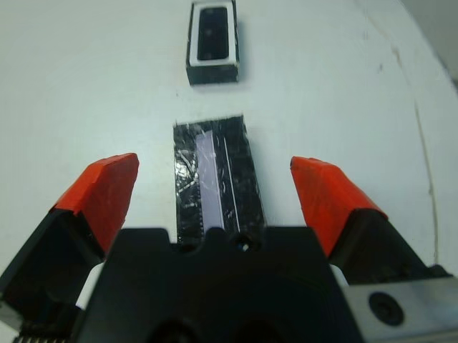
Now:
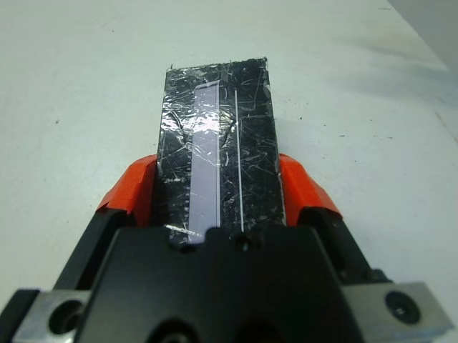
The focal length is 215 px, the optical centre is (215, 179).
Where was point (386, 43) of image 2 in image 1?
out of view
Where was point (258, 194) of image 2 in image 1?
moved
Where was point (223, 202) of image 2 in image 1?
moved
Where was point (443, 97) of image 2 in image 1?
out of view
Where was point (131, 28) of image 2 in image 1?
out of view
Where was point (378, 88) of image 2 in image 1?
out of view
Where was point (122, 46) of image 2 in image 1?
out of view
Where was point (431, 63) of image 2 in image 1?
out of view
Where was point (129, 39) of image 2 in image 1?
out of view
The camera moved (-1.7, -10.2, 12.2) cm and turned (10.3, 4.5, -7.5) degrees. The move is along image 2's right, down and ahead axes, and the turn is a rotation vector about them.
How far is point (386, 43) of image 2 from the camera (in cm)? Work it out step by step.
Same point in image 1: out of view, so can't triangulate
Depth by eye: about 26.5 cm
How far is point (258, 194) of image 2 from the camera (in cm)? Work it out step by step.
Same point in image 1: it moved, so can't triangulate
Depth by eye: about 10.1 cm
